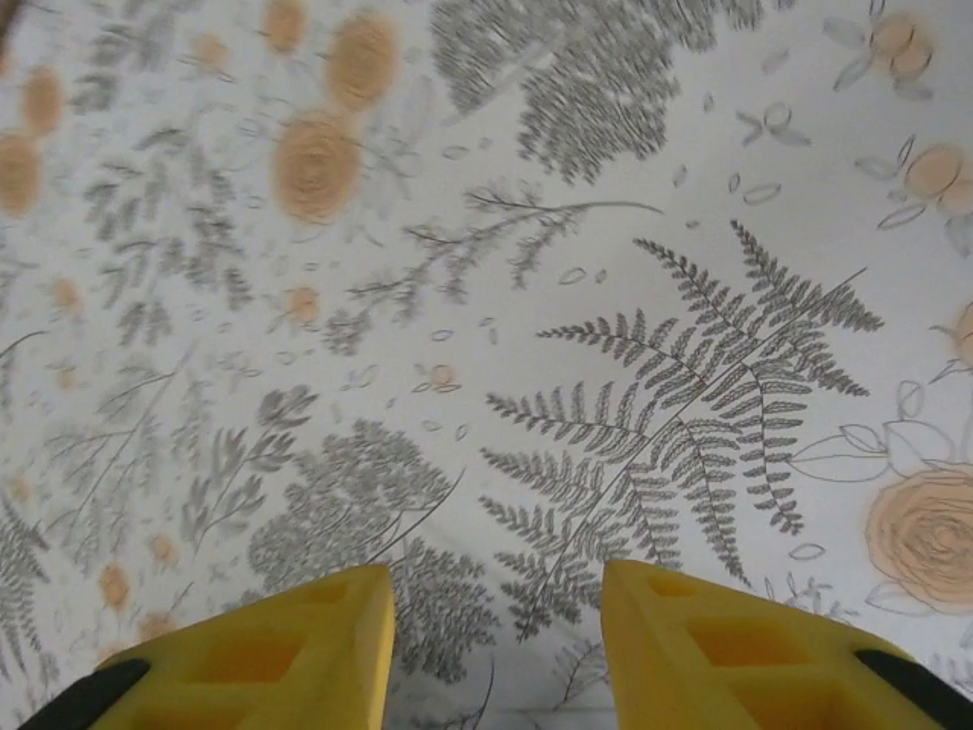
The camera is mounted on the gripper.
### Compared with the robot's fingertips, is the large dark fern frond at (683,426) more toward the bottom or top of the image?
top

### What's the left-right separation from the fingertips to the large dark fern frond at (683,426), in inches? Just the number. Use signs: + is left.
-2.4

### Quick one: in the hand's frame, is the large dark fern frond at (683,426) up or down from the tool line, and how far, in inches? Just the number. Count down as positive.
1.0

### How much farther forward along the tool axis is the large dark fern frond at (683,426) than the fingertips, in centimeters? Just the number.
9.0

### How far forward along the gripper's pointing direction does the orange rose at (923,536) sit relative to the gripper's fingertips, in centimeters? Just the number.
5.8

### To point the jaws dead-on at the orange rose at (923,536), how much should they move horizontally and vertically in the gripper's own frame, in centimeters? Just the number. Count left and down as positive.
-12.1, 4.1

